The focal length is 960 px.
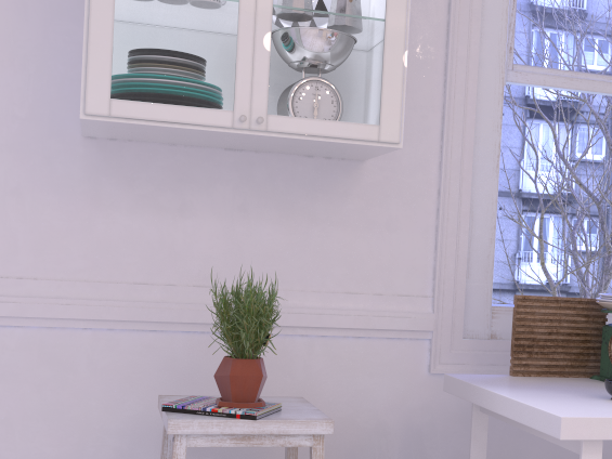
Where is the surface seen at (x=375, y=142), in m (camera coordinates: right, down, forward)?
(0.19, -0.23, 2.56)

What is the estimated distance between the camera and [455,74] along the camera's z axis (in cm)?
302

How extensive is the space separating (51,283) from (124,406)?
16.0 inches

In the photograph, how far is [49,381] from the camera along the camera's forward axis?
2.76 m

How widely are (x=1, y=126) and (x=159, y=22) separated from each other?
0.61 metres

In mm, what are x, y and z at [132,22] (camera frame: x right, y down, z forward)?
(-419, -504, 2433)

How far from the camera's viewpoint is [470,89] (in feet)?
9.94

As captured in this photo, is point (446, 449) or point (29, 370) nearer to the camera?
point (29, 370)

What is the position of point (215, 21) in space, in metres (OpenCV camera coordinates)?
(-0.22, -0.52, 2.47)

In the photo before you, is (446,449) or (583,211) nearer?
(446,449)

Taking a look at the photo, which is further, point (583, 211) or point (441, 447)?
point (583, 211)

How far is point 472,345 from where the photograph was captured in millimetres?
3017

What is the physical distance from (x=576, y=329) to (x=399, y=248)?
598mm

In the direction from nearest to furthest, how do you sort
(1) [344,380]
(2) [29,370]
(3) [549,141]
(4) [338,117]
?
(4) [338,117] → (2) [29,370] → (1) [344,380] → (3) [549,141]

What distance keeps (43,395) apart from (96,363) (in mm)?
168

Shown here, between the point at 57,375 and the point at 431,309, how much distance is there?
1124 mm

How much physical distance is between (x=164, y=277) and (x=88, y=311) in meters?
0.23

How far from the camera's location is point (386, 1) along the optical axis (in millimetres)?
2565

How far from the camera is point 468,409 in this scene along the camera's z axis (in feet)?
9.87

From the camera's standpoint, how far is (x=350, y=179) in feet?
9.66

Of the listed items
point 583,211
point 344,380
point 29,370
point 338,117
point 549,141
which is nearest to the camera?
point 338,117

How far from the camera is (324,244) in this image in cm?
293

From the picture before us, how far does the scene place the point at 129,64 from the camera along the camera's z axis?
243 cm
